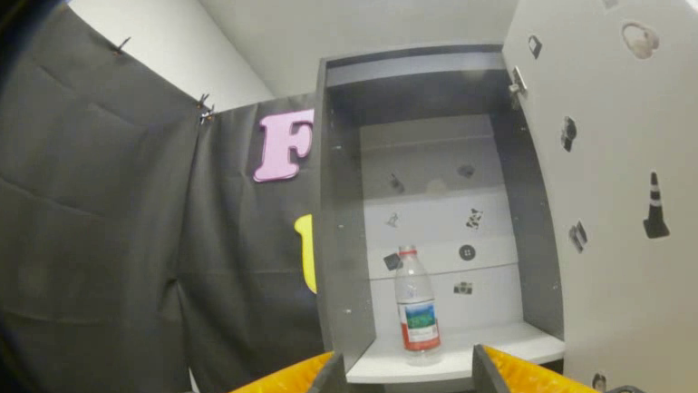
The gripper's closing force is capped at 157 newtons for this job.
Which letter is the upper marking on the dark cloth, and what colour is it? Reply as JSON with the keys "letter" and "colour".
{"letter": "F", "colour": "pink"}
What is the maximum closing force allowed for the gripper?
157 newtons
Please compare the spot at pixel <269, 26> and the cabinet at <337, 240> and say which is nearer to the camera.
The closer one is the cabinet at <337, 240>.
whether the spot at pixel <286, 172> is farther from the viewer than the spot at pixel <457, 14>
no
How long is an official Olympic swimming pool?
50 metres
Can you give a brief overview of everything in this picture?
An open grey cabinet with a pale interior holds a single clear bottle with a red cap and a colourful label. Small pictures are stuck to the cabinet's back panel and open door. To the left hangs black cloth with a pink letter F and part of a yellow shape, and orange-and-dark gripper fingers show at the bottom edge.
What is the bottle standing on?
A white cabinet shelf
